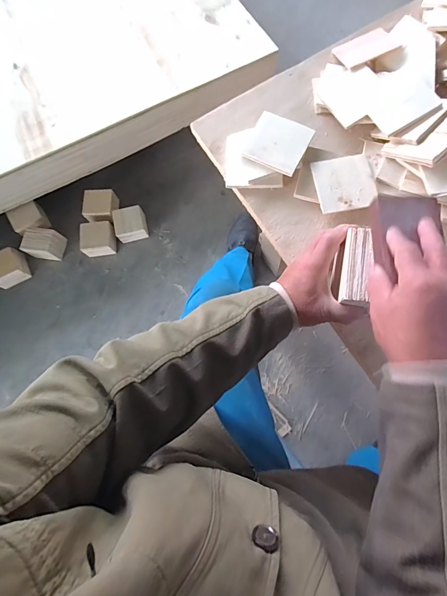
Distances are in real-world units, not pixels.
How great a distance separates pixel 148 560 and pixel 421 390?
0.238 metres

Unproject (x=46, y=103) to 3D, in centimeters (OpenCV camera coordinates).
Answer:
(-58.0, -64.7, 112.1)

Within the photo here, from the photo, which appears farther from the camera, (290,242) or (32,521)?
(290,242)

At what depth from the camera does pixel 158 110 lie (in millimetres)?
1130

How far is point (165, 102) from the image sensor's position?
1.115 meters

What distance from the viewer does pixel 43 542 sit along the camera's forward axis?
0.222 m

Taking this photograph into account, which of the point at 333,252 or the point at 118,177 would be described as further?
the point at 118,177

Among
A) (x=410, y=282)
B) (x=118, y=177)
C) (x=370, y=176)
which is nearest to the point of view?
(x=410, y=282)

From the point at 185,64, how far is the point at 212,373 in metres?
1.122

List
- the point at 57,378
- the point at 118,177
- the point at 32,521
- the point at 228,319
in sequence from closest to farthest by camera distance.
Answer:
the point at 32,521 → the point at 57,378 → the point at 228,319 → the point at 118,177

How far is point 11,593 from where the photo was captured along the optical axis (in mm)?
193

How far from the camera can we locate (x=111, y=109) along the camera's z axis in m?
1.096

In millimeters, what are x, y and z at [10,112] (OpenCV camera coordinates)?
(-684, -603, 1109)

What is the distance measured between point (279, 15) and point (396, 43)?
1080mm

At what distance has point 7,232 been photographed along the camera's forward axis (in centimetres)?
126.9

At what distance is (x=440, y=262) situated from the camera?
32.6cm

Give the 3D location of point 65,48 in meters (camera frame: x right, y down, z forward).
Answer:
(-0.569, -0.906, 1.200)

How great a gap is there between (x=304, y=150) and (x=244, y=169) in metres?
0.102

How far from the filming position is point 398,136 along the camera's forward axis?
49.8 cm

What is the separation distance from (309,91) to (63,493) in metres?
0.652

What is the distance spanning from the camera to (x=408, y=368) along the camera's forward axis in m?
0.312

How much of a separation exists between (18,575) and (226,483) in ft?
0.609

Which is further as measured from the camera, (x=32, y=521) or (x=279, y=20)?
(x=279, y=20)
